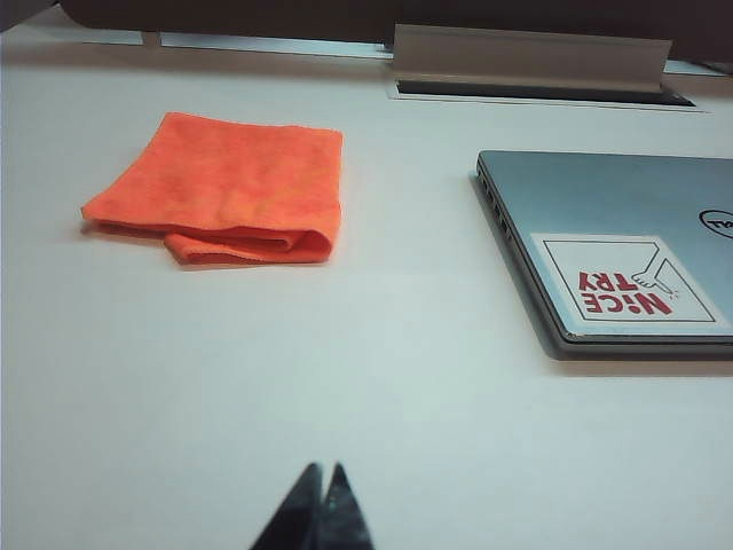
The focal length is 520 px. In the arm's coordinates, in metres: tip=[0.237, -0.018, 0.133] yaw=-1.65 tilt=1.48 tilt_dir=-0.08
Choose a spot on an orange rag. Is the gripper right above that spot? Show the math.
Orange rag: at (230, 195)
Where the gripper would land: below the picture
Error right in the picture ≈ -0.096 m
Error up in the picture ≈ 0.286 m
Picture right, in the arm's axes = (cos(yaw), sin(yaw)) = (cos(-1.65), sin(-1.65)) = (-0.079, -0.997)
Picture up, in the arm's axes = (-sin(yaw), cos(yaw)) = (0.997, -0.079)
Move = error right × picture right + error up × picture up = -0.096 × (-0.079, -0.997) + 0.286 × (0.997, -0.079) = (0.293, 0.073) m
New position = tip + move = (0.237, -0.018) + (0.293, 0.073) = (0.530, 0.055) m
Length of the move = √(0.293² + 0.073²) = 0.302 m
Lined up (within 0.02 m)? 0.302 ≥ 0.02, so no
